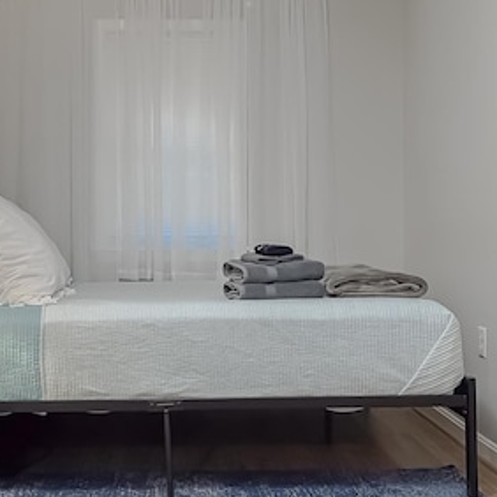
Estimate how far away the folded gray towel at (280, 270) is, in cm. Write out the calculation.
Edges: (222, 272), (325, 270)
Physical size: about 39.7 cm
Size in pixels = sqrt((325 - 222)^2 + (272 - 270)^2) = 103 px
Focal length: about 830 px
Depth = focal length * physical size / size in pixels = 830 * 39.7 / 103 = 319.9 cm
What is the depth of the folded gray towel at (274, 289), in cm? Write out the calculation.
Edges: (223, 291), (325, 289)
Physical size: about 38.9 cm
Size in pixels = sqrt((325 - 223)^2 + (291 - 289)^2) = 102 px
Depth = focal length * physical size / size in pixels = 830 * 38.9 / 102 = 316.5 cm
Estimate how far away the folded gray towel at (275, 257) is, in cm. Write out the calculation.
Edges: (240, 258), (304, 258)
Physical size: about 26.0 cm
Size in pixels = 304 - 240 = 64 px
Depth = focal length * physical size / size in pixels = 830 * 26.0 / 64 = 337.2 cm
